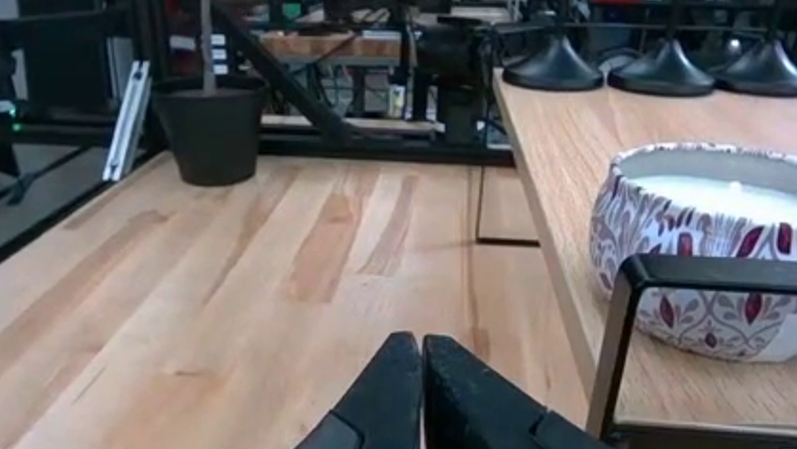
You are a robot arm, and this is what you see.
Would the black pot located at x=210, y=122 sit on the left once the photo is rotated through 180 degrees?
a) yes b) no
b
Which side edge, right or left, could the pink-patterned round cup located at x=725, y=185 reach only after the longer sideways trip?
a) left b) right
a
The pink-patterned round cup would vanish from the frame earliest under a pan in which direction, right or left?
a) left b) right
a
